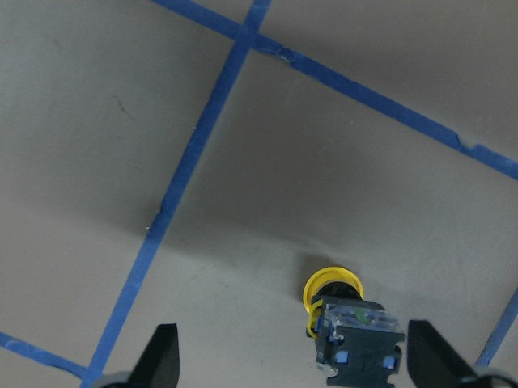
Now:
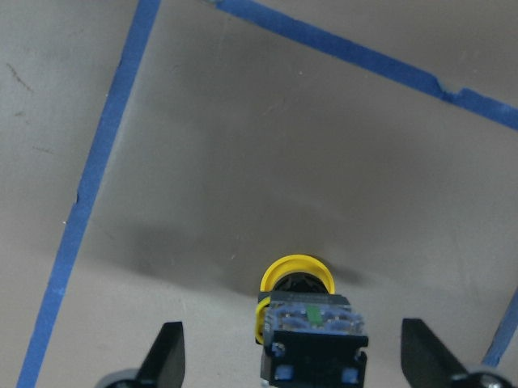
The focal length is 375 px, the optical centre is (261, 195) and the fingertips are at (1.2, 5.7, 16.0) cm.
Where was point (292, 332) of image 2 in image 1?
[350, 327]
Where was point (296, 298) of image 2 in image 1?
[344, 302]
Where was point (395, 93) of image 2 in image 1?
[424, 144]
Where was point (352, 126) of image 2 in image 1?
[387, 167]
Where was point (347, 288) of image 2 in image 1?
[373, 296]
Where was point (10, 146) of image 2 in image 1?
[110, 163]
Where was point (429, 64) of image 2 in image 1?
[453, 123]
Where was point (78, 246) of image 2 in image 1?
[157, 248]
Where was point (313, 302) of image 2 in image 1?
[358, 306]
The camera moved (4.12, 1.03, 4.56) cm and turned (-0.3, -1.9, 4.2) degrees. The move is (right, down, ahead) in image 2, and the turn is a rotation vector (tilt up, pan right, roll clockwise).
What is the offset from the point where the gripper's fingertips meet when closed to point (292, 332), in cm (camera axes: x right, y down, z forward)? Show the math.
Match in image 1: (350, 327)
Lens distortion: small
Without the rotation = (350, 327) rotated by (0.3, 1.9, -4.2) degrees = (373, 319)
Disparity in x = 373 − 292 = 81 px
Pixels from centre = 373 − 261 = 112 px
Depth = (focal length × move right − pixels from centre × move ahead) ÷ disparity = (375 × 4.12 − 112 × 4.56) ÷ 81 = (1545 − 510.72) ÷ 81 = 1034.28 ÷ 81 = 12.8 cm
Right of the camera = (x − centre x) × depth ÷ focal length = (292 − 261) × 12.8 ÷ 375 = 1.1 cm
Down from the camera = (y − centre y) × depth ÷ focal length = (332 − 195) × 12.8 ÷ 375 = 4.7 cm
From the fingertips = (right, down, depth) − fingertips = (1.1, 4.7, 12.8) − (1.2, 5.7, 16.0) = (-0.1, -1.0, -3.2) cm
If I closed now, would that point be between the fingertips? maybe
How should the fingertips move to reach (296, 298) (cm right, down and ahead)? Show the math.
Match in image 1: (344, 302)
Lens distortion: small
Without the rotation = (344, 302) rotated by (0.3, 1.9, -4.2) degrees = (365, 294)
Disparity in x = 365 − 296 = 69 px
Pixels from centre = 365 − 261 = 104 px
Depth = (focal length × move right − pixels from centre × move ahead) ÷ disparity = (375 × 4.12 − 104 × 4.56) ÷ 69 = (1545 − 474.24) ÷ 69 = 1070.76 ÷ 69 = 15.5 cm
Right of the camera = (x − centre x) × depth ÷ focal length = (296 − 261) × 15.5 ÷ 375 = 1.4 cm
Down from the camera = (y − centre y) × depth ÷ focal length = (298 − 195) × 15.5 ÷ 375 = 4.3 cm
From the fingertips = (right, down, depth) − fingertips = (1.4, 4.3, 15.5) − (1.2, 5.7, 16.0) = (0.2, -1.4, -0.5) cm
If I closed now, would that point be between the fingertips? maybe
